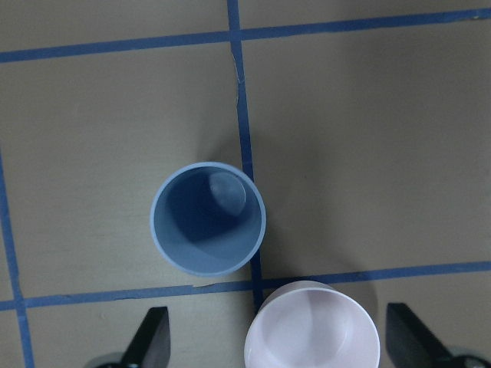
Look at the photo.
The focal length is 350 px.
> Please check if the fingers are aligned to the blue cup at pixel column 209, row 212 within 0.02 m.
No
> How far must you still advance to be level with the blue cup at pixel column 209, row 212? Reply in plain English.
Approximately 0.178 m.
